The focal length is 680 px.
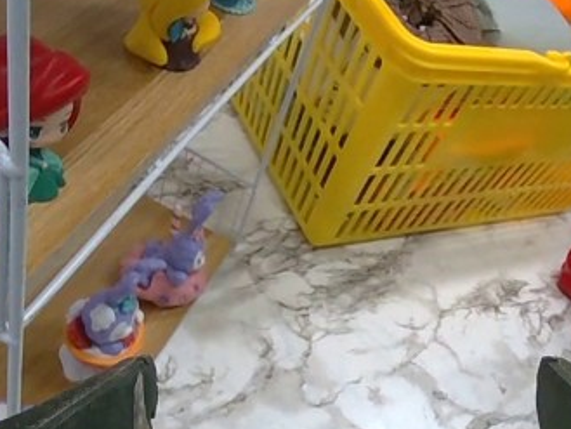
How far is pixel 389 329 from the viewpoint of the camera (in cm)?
58.7

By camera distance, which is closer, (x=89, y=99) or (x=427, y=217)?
(x=89, y=99)

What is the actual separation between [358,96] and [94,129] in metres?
0.272

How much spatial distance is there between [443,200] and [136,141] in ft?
1.346

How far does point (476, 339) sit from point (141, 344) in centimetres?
31.6

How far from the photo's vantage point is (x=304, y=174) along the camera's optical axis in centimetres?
60.4

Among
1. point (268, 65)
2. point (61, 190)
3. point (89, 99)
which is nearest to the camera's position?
point (61, 190)

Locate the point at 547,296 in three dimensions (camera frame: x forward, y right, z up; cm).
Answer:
(68.4, 27.5, -8.5)

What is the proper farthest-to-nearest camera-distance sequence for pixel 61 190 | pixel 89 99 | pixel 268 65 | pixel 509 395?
pixel 268 65, pixel 509 395, pixel 89 99, pixel 61 190

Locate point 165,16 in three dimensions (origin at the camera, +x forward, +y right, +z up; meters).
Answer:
(0.295, -0.048, 0.080)

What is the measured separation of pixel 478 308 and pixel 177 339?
294 millimetres

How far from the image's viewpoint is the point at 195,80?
31.6cm

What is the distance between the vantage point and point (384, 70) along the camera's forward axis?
47.2 centimetres

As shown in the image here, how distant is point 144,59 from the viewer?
31.5cm

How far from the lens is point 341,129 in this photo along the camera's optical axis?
0.539 metres

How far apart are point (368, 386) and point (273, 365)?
0.265ft

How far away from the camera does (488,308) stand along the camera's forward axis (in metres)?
0.644

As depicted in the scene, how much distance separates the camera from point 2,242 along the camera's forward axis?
189 millimetres

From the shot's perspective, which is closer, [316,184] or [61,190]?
[61,190]

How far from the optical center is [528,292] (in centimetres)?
67.9

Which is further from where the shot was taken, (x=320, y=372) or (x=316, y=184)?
(x=316, y=184)

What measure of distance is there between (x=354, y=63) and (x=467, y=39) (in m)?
0.092

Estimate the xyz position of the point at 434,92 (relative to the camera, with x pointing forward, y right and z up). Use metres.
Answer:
(0.483, 0.106, 0.086)
